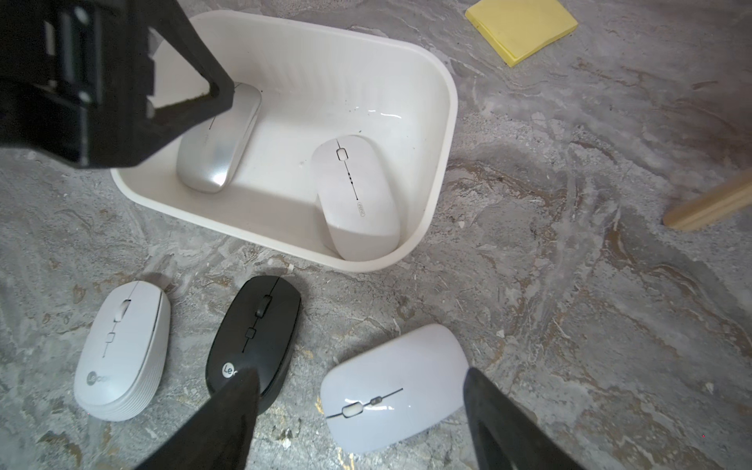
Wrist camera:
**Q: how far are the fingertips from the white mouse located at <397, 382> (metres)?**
around 0.11 metres

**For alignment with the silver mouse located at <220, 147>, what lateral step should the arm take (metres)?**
left 0.13 metres

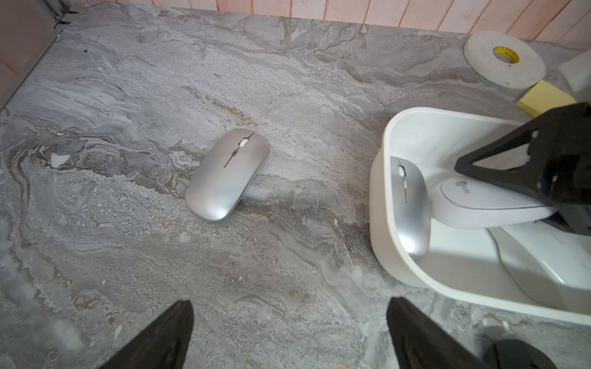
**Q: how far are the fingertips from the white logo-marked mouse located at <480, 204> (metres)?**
around 0.19 metres

